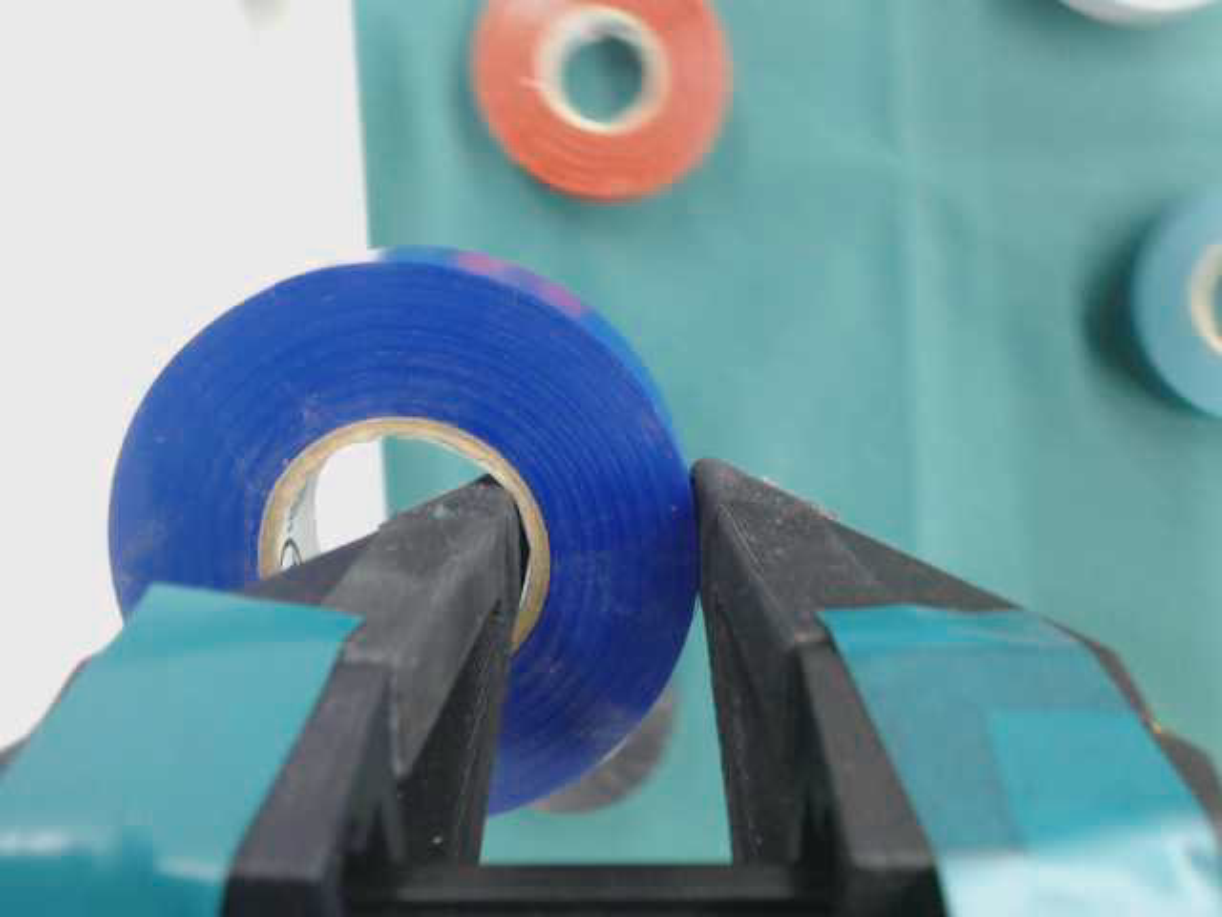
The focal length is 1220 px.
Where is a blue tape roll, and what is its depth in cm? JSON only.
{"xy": [1177, 295], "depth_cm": 36.8}
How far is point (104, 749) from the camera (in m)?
0.076
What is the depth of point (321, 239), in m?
0.388
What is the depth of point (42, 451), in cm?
39.1
